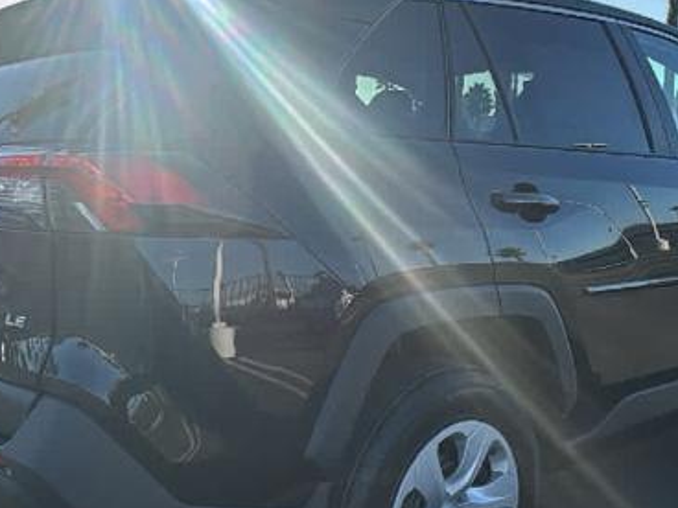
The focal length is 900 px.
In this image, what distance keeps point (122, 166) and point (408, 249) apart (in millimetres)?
760

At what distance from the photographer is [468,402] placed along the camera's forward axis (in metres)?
2.45

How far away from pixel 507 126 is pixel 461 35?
0.99 feet

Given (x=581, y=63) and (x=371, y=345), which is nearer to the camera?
(x=371, y=345)

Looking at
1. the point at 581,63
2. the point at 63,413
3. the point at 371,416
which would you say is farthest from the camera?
the point at 581,63

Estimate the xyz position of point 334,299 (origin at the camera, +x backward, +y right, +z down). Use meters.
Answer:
(-2.15, -0.02, 0.11)

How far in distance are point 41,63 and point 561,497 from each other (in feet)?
8.64

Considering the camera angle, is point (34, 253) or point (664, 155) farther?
point (664, 155)

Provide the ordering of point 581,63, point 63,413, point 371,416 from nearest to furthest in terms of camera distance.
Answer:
point 63,413 < point 371,416 < point 581,63

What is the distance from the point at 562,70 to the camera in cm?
315

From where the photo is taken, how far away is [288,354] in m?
2.10

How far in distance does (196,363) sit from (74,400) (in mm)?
282

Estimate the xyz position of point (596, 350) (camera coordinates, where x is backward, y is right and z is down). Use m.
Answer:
(-2.96, 0.80, 0.31)

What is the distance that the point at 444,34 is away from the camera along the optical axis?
8.90 feet

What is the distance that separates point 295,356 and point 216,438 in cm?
27

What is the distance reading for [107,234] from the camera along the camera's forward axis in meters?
1.94

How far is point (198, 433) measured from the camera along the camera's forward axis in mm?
1989

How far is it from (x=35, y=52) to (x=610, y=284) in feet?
6.21

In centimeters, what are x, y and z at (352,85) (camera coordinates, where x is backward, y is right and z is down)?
(-239, 3, -44)

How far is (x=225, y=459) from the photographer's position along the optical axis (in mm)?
2038

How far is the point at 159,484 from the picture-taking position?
6.50 feet

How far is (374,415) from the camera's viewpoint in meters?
2.31
